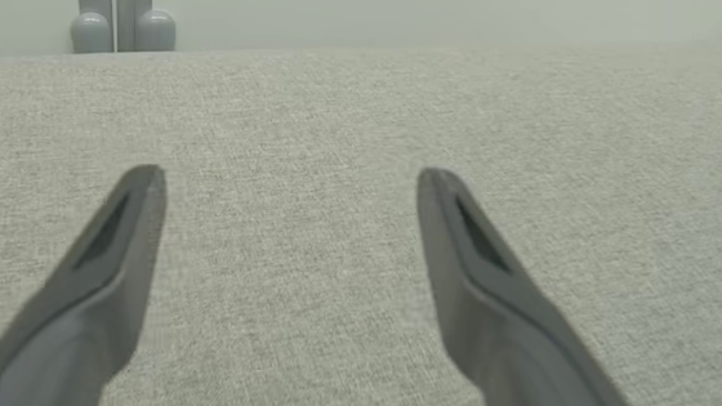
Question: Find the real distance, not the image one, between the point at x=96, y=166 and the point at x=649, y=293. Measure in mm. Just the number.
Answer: 224

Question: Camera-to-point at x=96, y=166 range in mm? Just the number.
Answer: 246

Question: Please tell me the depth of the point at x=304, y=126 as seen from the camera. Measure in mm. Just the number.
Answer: 301

